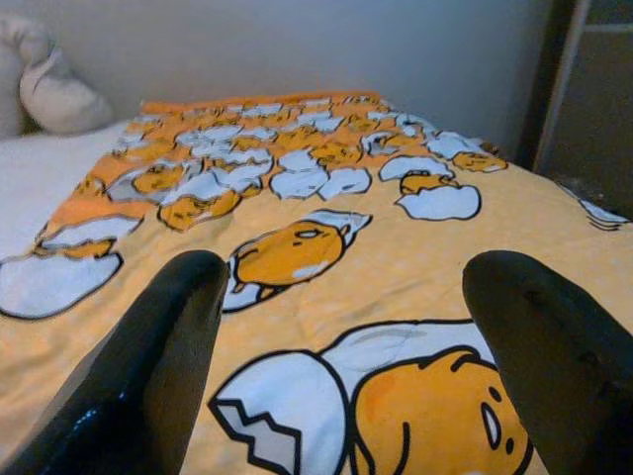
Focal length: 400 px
<question>Is the spot at [292, 300] less than 0.6 meters from the camera? Reply YES or NO.</question>
<answer>YES</answer>
<question>Am I right that the spot at [317, 354] is closer to the camera than the spot at [482, 217], or not? Reply YES or NO.</question>
<answer>YES</answer>
<question>The spot at [292, 300] and the spot at [317, 354]: distance? Tell me briefly.</question>
<answer>About 0.075 meters apart.</answer>
<question>Estimate the true distance between the spot at [508, 179] and the spot at [533, 228]. Tell me briefly.</question>
<answer>It comes to 0.167 meters.</answer>
<question>What's the distance from my viewpoint to the spot at [88, 368]? Tell me briefly.</question>
<answer>I'd estimate 0.060 meters.</answer>
<question>how much deeper in the frame is the spot at [508, 179] than the spot at [533, 228]
Tell me briefly.</question>
<answer>Close to 0.142 meters.</answer>
<question>Quick one: depth of the spot at [551, 440]? Tell me briefly.</question>
<answer>That's 0.075 meters.</answer>
<question>From the spot at [88, 368], how far is the spot at [551, 440]? Tell me briefly.</question>
<answer>Somewhere around 0.082 meters.</answer>
